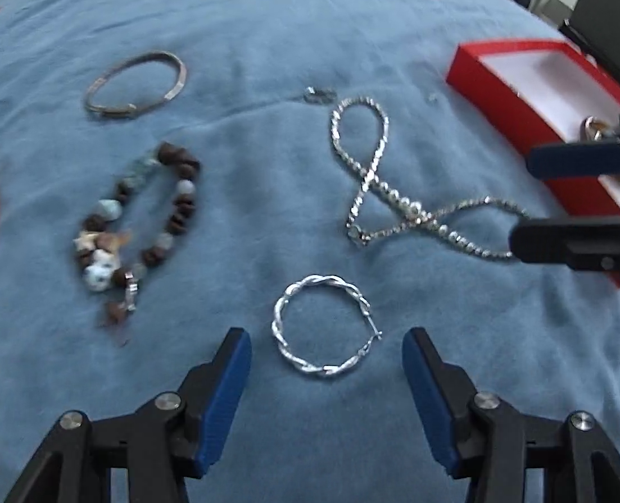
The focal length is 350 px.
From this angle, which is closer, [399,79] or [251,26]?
[399,79]

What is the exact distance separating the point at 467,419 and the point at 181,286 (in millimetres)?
115

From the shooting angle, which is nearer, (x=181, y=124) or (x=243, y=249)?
(x=243, y=249)

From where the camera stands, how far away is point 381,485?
108mm

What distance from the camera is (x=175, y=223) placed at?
0.470 feet

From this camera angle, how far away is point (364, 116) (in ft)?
0.603

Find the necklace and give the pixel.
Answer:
(388, 186)

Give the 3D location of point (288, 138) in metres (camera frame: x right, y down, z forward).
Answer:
(-0.012, -0.058, 0.170)

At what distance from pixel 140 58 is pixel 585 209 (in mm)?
319

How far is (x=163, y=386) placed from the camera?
4.64 inches

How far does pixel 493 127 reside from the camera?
0.198 metres

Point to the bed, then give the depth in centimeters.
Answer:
[275,7], 25.1 centimeters

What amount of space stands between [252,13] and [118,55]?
0.386ft

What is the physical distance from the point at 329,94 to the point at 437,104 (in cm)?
7.0

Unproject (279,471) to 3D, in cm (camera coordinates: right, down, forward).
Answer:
(-1.2, 8.2, 10.9)

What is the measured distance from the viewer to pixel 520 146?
0.639ft

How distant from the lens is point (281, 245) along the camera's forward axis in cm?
14.5

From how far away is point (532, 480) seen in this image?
10.7 cm

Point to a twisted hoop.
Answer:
(324, 324)

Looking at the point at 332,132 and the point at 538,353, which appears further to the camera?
the point at 332,132
